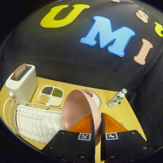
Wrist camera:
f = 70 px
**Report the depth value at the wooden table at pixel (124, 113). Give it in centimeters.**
about 47.3 centimeters

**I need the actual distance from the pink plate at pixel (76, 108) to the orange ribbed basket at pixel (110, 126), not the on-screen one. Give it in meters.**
about 0.158 meters

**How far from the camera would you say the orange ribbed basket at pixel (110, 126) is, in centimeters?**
about 7.9 centimeters

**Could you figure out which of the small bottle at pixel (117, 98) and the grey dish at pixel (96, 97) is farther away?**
the grey dish

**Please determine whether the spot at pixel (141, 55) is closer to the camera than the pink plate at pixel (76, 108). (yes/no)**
no

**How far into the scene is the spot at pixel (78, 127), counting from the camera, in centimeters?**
about 8.9 centimeters

